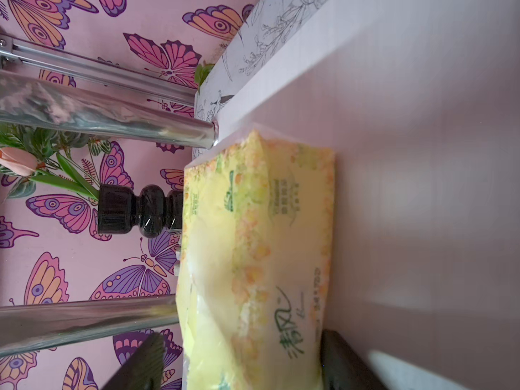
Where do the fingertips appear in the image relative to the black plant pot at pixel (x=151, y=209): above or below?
below
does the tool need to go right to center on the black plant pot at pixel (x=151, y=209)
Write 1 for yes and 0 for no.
0
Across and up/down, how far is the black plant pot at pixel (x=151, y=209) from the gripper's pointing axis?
left 18.2 centimetres; down 12.4 centimetres
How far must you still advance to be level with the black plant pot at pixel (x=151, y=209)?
approximately 36.1 centimetres
